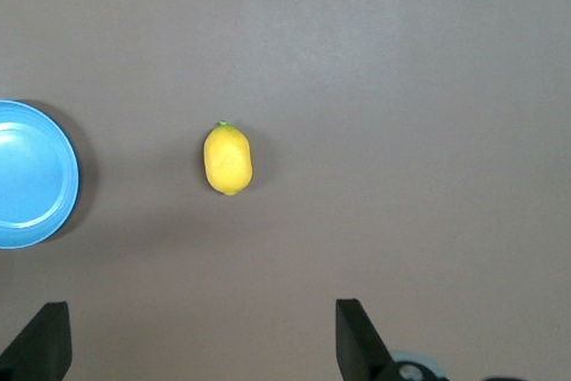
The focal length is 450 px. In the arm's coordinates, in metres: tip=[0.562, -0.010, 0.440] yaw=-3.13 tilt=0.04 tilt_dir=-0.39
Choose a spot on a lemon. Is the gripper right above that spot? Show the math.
Lemon: pixel (227, 154)
Spot straight below the gripper: (234, 158)
Gap right in the image ≈ -0.009 m
Gap up in the image ≈ 0.005 m
Image right, in the arm's axes = (cos(yaw), sin(yaw)) = (cos(-3.13), sin(-3.13)) = (-1.000, -0.012)
Image up, in the arm's axes = (-sin(yaw), cos(yaw)) = (0.012, -1.000)
Move = gap right × image right + gap up × image up = -0.009 × (-1.000, -0.012) + 0.005 × (0.012, -1.000) = (0.009, -0.005) m
New position = tip + move = (0.562, -0.010) + (0.009, -0.005) = (0.571, -0.015) m
Distance to move = √(0.009² + (-0.005)²) = 0.010 m
Lined up (within 0.02 m)? 0.010 < 0.02, so yes
